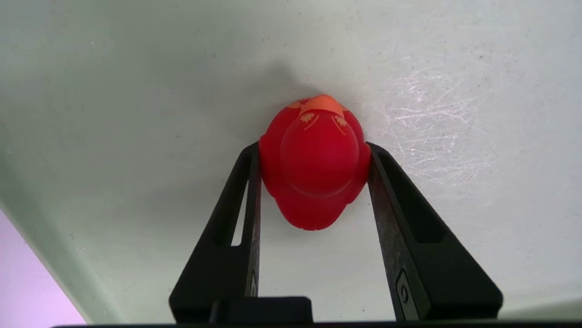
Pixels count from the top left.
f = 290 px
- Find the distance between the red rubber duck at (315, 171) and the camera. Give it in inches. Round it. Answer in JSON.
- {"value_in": 3}
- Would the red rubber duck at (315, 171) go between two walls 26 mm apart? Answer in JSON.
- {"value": false}
